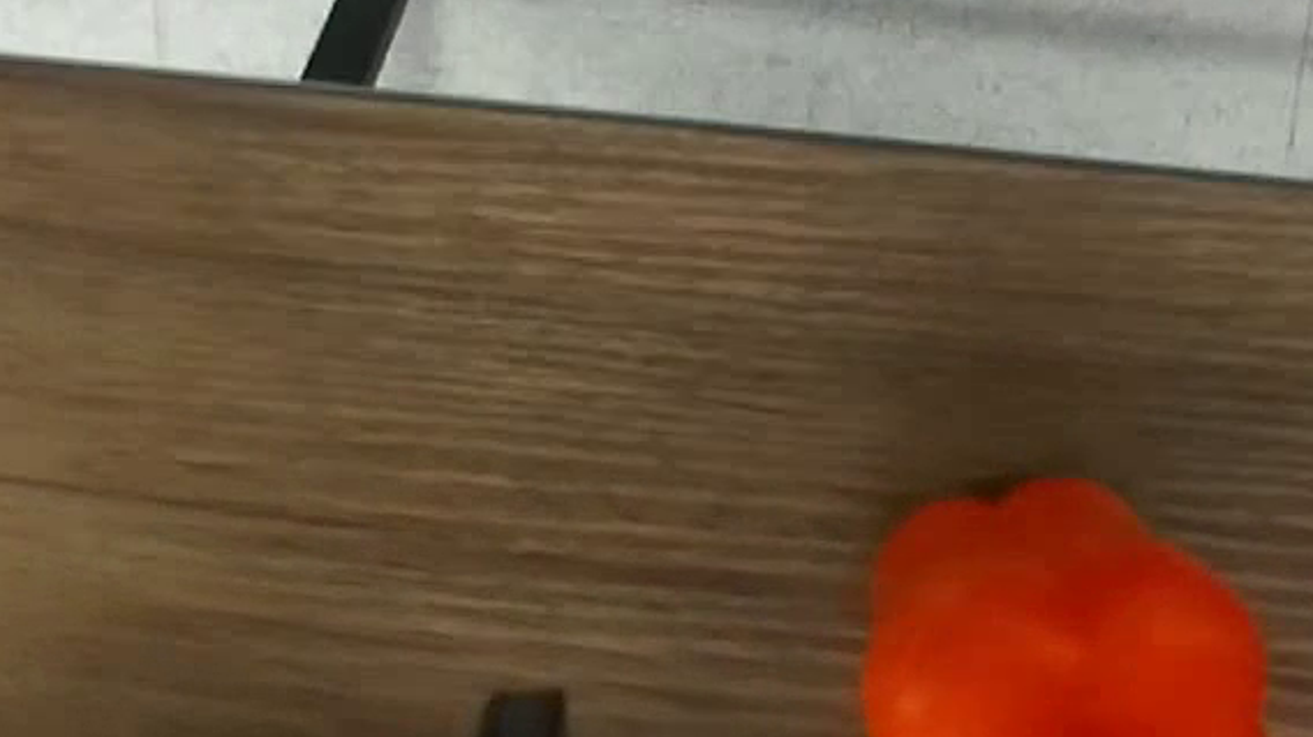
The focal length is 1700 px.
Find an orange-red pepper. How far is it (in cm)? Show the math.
Location: (1057, 664)
Edge pixels: (865, 731), (1267, 670)
Apparent span = √((1267 - 865)² + (731 - 670)²) = 407 px
Actual span ≈ 4.5 cm
Depth = focal length × actual span / apparent span = 1700 × 4.5 / 407 = 18.8 cm
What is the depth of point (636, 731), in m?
0.253
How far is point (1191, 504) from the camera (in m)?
0.236
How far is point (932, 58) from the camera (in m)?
0.889
